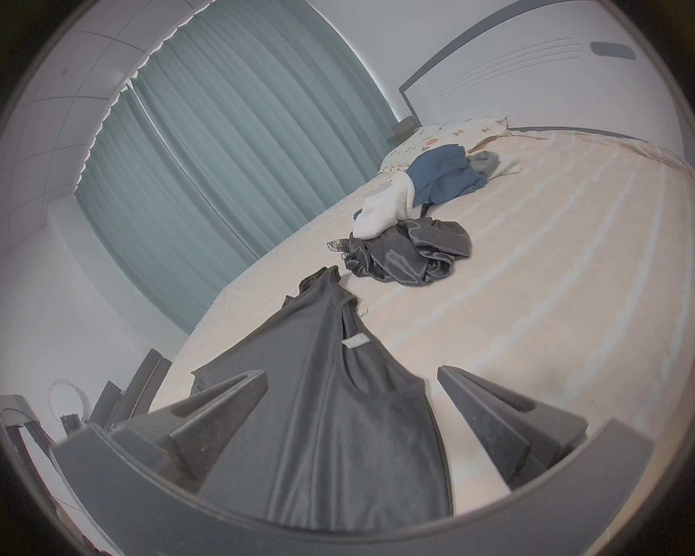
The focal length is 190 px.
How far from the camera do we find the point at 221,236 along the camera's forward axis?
1.500 m

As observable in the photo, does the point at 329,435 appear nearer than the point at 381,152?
Yes

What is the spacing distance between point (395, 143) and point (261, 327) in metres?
1.667

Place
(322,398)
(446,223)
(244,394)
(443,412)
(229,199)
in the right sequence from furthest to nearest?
(229,199) → (446,223) → (322,398) → (443,412) → (244,394)

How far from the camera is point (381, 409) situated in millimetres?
159

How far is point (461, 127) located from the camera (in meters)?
0.546

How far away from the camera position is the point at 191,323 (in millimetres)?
1933

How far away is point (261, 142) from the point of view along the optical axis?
1186 mm

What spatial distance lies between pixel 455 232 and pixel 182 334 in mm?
3009

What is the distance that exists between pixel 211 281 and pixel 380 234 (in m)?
2.014

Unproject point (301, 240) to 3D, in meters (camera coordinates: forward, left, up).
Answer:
(0.923, 0.231, 0.190)

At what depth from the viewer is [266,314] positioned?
49.0 cm

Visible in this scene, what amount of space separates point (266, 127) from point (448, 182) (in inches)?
58.69

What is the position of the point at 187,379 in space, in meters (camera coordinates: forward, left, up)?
(0.495, 0.577, -0.364)

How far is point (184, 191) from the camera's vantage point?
123.3 centimetres

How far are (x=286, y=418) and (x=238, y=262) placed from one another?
177.9 centimetres

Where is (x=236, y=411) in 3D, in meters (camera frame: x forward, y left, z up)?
(0.061, 0.046, -0.055)

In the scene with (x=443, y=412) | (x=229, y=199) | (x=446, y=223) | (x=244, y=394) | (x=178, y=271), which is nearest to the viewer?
(x=244, y=394)

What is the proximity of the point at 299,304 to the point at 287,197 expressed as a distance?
1354 mm

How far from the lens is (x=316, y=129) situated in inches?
47.55

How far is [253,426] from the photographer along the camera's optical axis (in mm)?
214

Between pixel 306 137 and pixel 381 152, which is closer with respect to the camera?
pixel 306 137

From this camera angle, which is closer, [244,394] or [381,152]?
[244,394]
